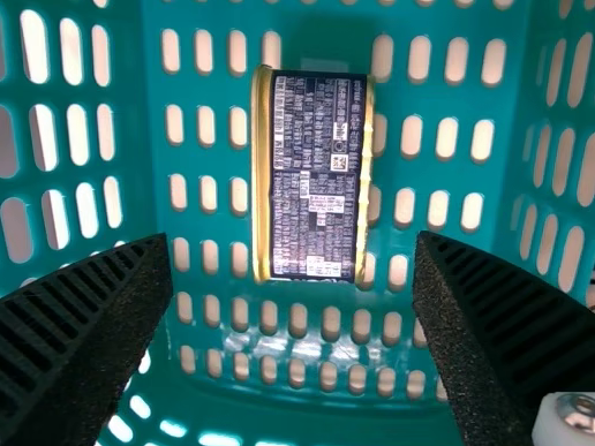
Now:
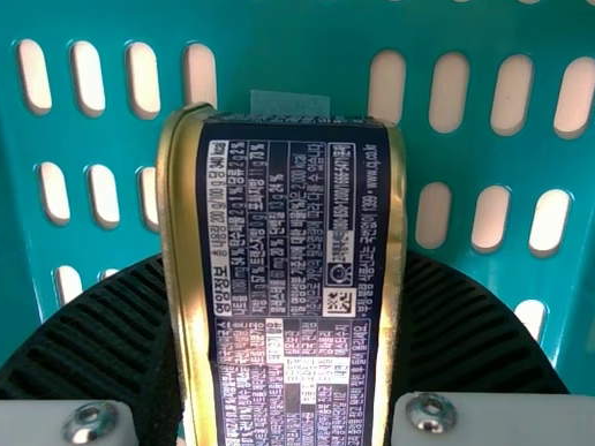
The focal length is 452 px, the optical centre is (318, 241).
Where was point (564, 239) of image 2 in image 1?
[492, 152]
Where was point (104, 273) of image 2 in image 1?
[201, 178]
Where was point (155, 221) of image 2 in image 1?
[236, 142]
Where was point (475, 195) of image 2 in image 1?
[437, 123]
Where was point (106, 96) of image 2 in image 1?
[213, 62]
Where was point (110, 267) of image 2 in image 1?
[205, 174]
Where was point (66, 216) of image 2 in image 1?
[179, 140]
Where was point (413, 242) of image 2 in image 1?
[400, 152]
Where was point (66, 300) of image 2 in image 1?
[174, 198]
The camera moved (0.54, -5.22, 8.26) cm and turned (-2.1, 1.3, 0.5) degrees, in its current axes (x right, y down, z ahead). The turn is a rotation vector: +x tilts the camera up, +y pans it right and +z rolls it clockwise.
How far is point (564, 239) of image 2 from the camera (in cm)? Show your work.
In image 1: (492, 152)
Lens distortion: small
Corrected for the turn = (492, 152) rotated by (2.1, -1.3, -0.5) degrees = (481, 134)
Parallax in y = 134 - 239 = -105 px
Pixels from centre = 134 - 241 = -107 px
Depth = (focal length * move down - pixels from centre * move ahead) / parallax = (452 * (-5.22) - (-107) * 8.26) / (-105) = (-2359.44 - (-883.82)) / (-105) = -1475.62 / (-105) = 14.1 cm
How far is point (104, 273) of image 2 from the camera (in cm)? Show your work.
In image 1: (201, 178)
Lens distortion: small
Corrected for the turn = (201, 178) rotated by (2.1, -1.3, -0.5) degrees = (189, 162)
Parallax in y = 162 - 273 = -111 px
Pixels from centre = 162 - 241 = -79 px
Depth = (focal length * move down - pixels from centre * move ahead) / parallax = (452 * (-5.22) - (-79) * 8.26) / (-111) = (-2359.44 - (-652.54)) / (-111) = -1706.9 / (-111) = 15.4 cm
